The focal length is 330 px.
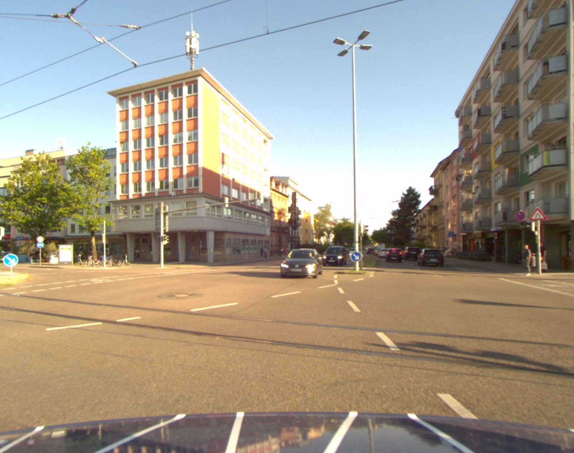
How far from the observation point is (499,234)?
36.3 meters

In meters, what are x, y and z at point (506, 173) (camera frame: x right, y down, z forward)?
(18.96, -4.56, 33.20)

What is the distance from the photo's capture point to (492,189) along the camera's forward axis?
120 ft

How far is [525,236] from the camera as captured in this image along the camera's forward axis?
29.2m

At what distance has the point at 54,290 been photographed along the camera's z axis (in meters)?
11.9

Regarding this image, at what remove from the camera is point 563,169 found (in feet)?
74.9

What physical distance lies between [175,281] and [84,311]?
7434 millimetres

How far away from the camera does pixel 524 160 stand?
28907 millimetres

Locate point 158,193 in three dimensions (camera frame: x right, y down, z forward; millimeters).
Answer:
(-16396, -4073, 40053)

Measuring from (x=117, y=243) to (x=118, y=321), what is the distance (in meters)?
48.9

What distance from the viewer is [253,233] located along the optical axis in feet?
179

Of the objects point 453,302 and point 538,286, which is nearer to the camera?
point 453,302

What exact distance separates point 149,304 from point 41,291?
6.07 metres

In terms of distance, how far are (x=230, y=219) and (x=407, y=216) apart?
5070 centimetres

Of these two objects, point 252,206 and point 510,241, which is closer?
point 510,241

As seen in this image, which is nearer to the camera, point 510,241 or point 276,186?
point 510,241

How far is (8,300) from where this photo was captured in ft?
31.3

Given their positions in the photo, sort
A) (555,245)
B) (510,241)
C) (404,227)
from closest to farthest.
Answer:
1. (555,245)
2. (510,241)
3. (404,227)

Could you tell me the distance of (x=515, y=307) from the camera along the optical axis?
9.60 m

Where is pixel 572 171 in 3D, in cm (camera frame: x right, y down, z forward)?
(1611, -306, 2220)

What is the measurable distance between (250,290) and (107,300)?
4.92 m

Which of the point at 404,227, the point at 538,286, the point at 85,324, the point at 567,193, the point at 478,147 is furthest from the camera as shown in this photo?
the point at 404,227

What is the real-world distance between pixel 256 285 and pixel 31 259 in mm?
40829
